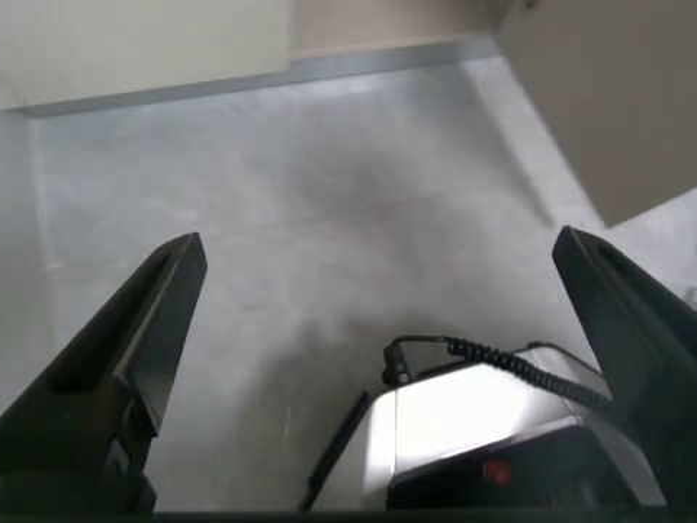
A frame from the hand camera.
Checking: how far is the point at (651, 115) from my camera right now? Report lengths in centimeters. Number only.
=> 61.2
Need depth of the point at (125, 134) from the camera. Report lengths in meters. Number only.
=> 0.791
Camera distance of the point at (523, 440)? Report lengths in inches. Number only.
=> 20.5
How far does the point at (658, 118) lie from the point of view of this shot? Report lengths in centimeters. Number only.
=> 60.6
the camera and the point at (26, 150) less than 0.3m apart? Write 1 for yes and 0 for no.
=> 0
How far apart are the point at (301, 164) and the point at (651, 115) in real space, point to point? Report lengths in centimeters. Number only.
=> 52.0
